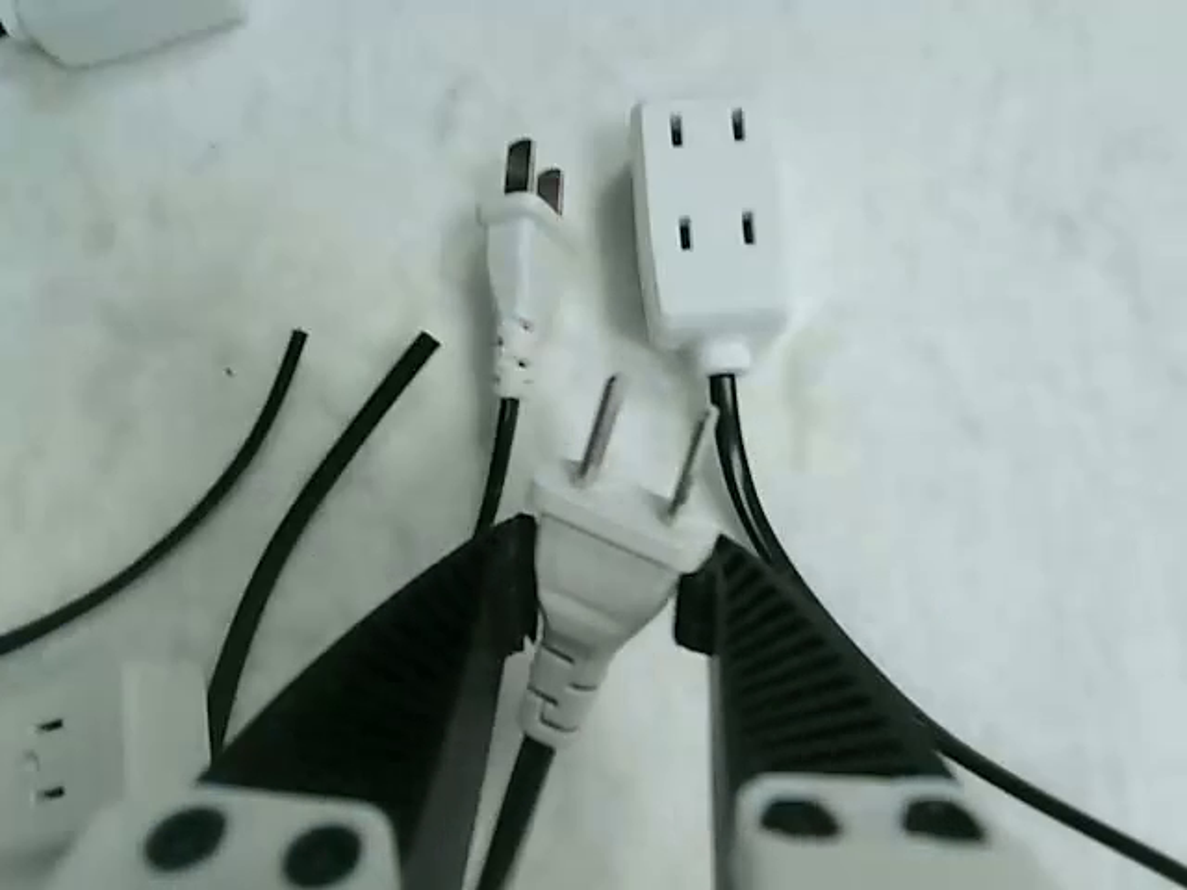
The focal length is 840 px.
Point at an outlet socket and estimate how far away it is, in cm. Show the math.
Pixel: (707, 230)
Edge pixels: (704, 102), (714, 344)
Span in the image = √((714 - 704)² + (344 - 102)²) = 242 px
Real span ≈ 4.7 cm
Depth = focal length × real span / span in the image = 840 × 4.7 / 242 = 16.3 cm
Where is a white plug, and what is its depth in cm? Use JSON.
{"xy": [598, 529], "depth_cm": 12.1}
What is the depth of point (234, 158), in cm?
19.7
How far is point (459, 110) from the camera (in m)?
0.193
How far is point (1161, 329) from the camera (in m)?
0.163
